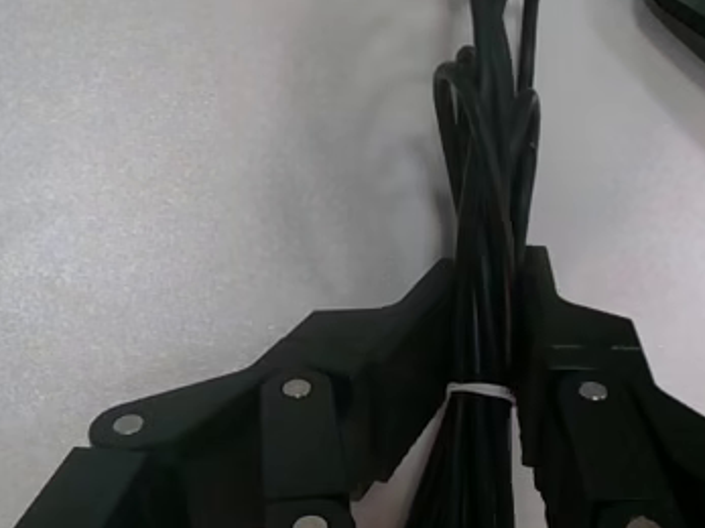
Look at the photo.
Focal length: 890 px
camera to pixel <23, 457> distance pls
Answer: approximately 16.8cm
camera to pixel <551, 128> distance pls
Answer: approximately 19.0cm
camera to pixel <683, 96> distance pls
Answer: approximately 19.4cm
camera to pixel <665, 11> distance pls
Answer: approximately 19.0cm
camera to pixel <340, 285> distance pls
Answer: approximately 17.9cm
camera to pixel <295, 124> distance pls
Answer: approximately 18.4cm
